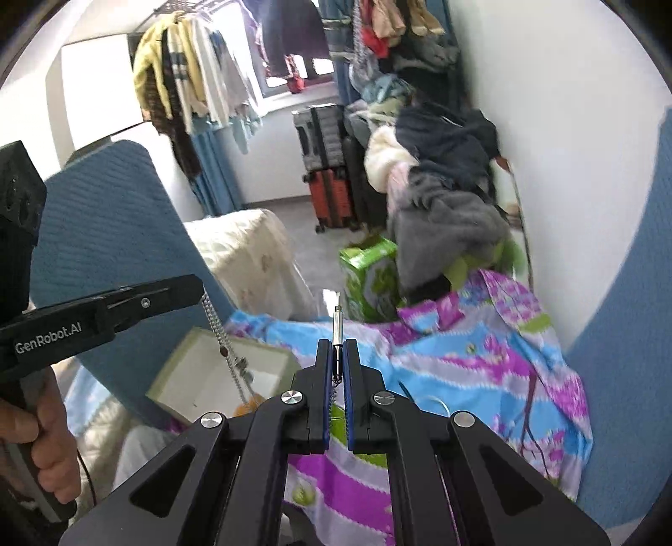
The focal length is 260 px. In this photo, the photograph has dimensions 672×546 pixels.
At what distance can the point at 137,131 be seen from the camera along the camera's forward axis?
56.64 inches

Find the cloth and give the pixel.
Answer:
[483, 357]

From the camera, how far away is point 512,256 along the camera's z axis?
0.642 meters

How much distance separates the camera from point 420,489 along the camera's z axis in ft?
0.138

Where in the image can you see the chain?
(221, 340)

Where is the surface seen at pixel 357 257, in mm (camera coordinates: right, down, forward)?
(76, -76, 837)

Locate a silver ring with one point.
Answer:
[439,405]

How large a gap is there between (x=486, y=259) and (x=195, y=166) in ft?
5.867

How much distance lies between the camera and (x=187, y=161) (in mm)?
1400

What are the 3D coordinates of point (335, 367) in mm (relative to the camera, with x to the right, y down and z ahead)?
(1, 38, 109)

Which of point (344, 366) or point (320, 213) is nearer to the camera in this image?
point (344, 366)

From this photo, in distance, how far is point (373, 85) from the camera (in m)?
1.137

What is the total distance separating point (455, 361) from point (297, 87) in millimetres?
1964

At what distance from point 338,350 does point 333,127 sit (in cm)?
149.1

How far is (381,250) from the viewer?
2.790 ft

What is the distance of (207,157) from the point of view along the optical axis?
2.002 m

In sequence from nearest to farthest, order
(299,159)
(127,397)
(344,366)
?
(344,366) < (127,397) < (299,159)

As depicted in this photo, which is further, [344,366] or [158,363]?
[158,363]

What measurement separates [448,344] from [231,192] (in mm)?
2410

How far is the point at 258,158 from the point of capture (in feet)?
6.985

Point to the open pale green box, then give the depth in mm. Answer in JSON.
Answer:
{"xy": [269, 357], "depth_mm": 412}
